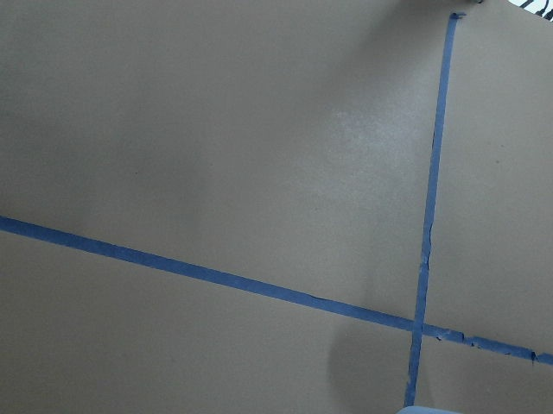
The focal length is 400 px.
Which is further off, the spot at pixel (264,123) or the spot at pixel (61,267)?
The spot at pixel (264,123).
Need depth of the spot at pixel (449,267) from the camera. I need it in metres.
Approx. 0.375 m.
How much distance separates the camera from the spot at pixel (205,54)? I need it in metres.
Approx. 0.356 m.
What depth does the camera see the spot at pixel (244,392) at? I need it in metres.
Approx. 0.304 m.
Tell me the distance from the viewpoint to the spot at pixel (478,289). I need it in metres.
Approx. 0.379 m.
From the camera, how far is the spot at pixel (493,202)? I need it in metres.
Approx. 0.405 m.
